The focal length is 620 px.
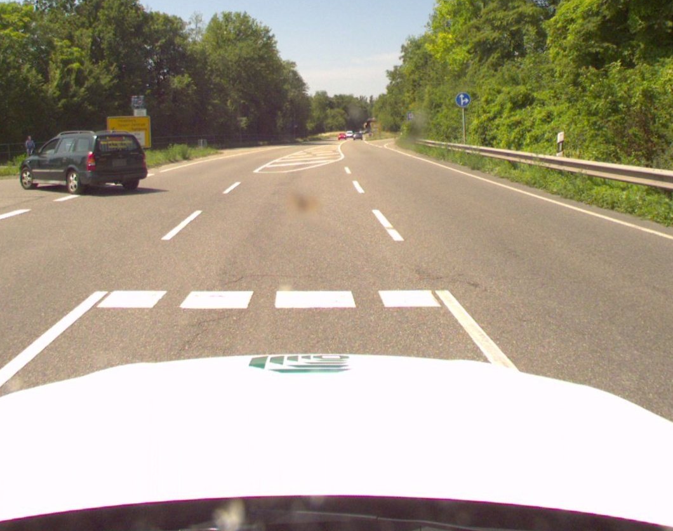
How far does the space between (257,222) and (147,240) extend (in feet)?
6.46

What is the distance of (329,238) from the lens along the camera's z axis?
8376mm

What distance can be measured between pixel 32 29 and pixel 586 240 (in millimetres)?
45142

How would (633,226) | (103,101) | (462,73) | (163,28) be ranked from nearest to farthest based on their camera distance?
(633,226) → (462,73) → (103,101) → (163,28)

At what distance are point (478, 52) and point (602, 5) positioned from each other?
21139 millimetres

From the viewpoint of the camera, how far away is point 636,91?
586 inches

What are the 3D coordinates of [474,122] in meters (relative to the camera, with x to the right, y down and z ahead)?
(5.84, -6.00, 26.17)

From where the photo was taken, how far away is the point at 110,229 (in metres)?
8.99

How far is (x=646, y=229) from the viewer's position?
29.7 feet

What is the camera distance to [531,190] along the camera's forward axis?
14.2 m

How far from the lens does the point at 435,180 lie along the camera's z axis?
16.8 metres

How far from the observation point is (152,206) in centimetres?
1166

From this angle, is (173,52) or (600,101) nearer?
(600,101)

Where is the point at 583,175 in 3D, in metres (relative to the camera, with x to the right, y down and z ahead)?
(4.78, -1.78, 12.37)

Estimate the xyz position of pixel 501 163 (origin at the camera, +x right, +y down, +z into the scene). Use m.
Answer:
(4.95, -3.06, 18.94)

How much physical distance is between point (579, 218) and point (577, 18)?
37.4 ft

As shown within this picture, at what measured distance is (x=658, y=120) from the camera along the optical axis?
48.3 feet

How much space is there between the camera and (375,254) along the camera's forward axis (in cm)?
749

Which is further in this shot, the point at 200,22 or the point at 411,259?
the point at 200,22

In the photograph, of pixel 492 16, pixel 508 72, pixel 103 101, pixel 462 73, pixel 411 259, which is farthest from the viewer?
pixel 103 101

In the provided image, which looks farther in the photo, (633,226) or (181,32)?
(181,32)

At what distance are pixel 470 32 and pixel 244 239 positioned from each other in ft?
92.3

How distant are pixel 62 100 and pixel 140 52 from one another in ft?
50.0
